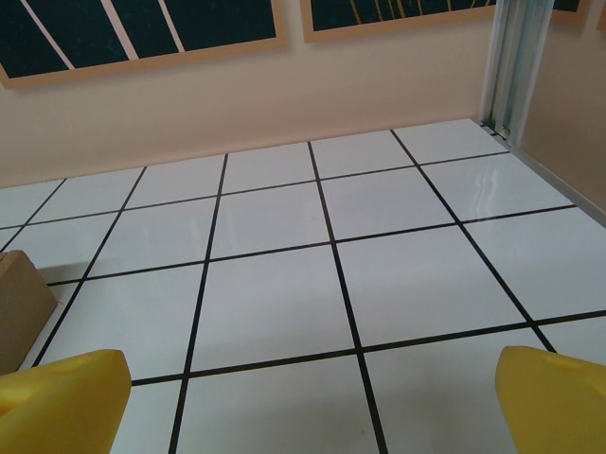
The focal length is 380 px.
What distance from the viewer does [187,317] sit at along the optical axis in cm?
24.8

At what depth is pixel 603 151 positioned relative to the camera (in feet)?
1.106

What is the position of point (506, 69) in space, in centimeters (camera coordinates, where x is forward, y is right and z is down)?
(43.9, 24.1, -19.1)

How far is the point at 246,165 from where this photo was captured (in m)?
0.420

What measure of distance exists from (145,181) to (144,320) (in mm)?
216

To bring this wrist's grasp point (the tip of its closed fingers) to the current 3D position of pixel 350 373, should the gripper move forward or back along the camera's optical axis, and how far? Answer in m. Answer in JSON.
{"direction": "forward", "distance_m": 0.109}

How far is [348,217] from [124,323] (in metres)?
0.188

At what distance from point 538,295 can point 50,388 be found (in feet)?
0.815

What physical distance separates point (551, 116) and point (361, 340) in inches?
14.03

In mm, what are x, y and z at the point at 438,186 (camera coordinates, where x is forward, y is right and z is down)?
(337, 123, -40)

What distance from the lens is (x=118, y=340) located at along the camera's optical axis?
0.239 m

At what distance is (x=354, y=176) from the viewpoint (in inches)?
14.55

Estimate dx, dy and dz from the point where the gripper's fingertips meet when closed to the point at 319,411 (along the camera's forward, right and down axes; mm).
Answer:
(94, 6, 56)

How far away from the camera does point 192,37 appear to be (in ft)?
1.354

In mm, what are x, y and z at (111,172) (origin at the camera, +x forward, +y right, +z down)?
(449, -231, -71)

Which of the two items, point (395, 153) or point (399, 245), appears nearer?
point (399, 245)

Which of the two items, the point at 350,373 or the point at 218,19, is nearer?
the point at 350,373

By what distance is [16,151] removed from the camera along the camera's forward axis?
466 mm

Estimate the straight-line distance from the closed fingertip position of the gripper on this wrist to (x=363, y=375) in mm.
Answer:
119

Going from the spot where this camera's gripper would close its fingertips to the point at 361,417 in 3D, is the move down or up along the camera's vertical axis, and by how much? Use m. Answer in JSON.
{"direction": "down", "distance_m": 0.057}

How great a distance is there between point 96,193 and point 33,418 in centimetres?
39.8

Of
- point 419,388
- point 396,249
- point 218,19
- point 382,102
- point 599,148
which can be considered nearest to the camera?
point 419,388

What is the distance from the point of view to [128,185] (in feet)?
1.363

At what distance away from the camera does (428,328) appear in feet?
0.716

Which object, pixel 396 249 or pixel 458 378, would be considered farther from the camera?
pixel 396 249

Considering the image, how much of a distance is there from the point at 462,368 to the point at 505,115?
14.82 inches

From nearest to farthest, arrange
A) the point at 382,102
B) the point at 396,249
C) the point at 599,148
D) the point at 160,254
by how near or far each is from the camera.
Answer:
the point at 396,249 < the point at 160,254 < the point at 599,148 < the point at 382,102
